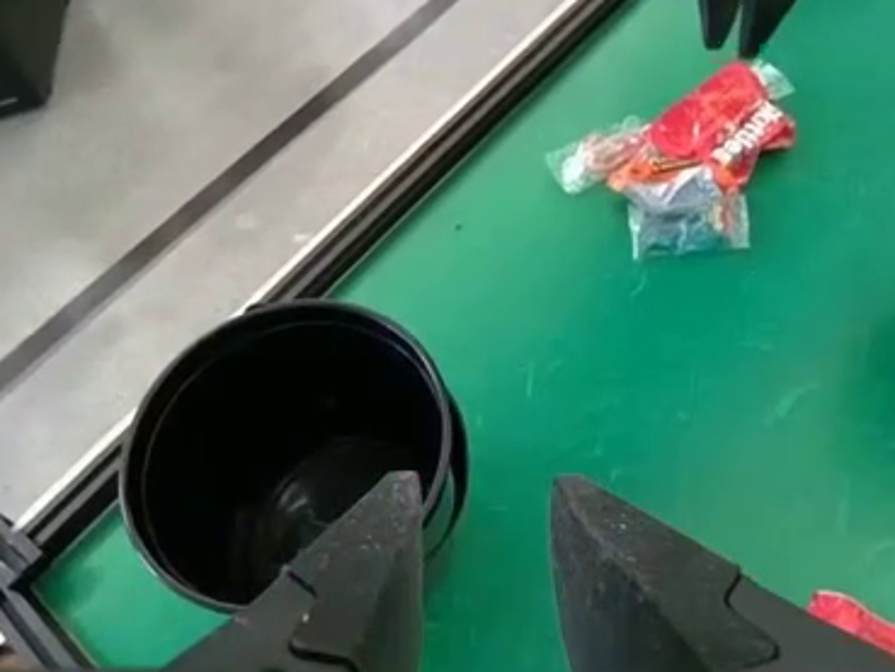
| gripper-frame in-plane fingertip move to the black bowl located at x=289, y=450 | 82 mm left, then 136 mm down. |
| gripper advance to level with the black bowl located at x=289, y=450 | 301 mm. |
